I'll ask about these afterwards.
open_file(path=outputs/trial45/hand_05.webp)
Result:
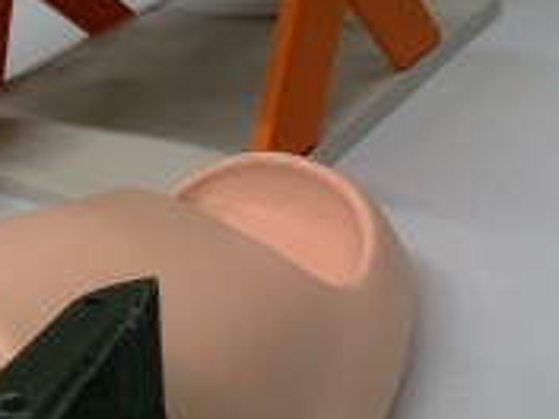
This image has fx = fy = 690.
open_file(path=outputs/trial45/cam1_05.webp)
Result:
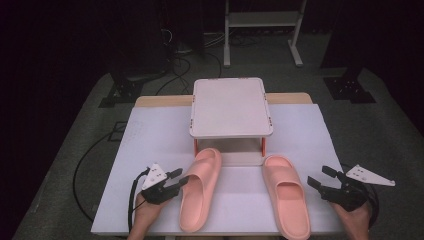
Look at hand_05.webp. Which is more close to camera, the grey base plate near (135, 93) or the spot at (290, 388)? The spot at (290, 388).
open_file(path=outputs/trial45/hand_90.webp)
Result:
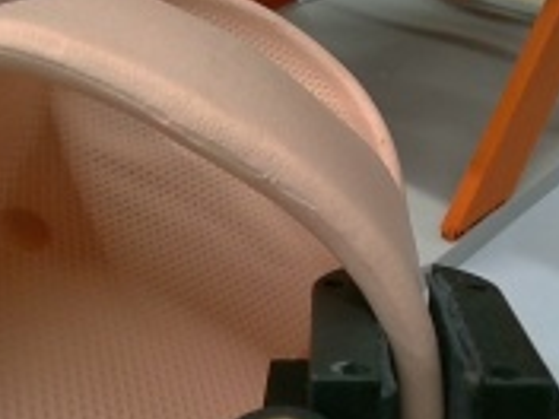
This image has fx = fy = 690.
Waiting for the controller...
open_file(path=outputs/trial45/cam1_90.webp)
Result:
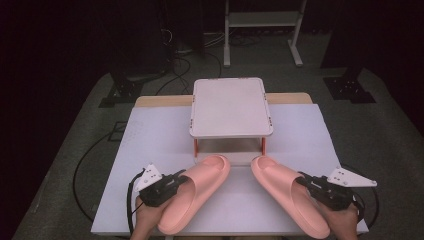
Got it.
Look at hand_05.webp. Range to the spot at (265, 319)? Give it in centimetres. 14.9 centimeters.
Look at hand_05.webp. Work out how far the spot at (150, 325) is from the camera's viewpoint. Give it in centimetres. 9.3 centimeters.
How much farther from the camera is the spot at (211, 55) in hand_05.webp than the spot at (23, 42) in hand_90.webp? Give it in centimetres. 32.2 centimeters.
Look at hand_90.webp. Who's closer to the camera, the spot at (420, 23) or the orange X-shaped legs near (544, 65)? The orange X-shaped legs near (544, 65).
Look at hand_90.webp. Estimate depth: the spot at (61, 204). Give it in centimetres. 15.8 centimeters.
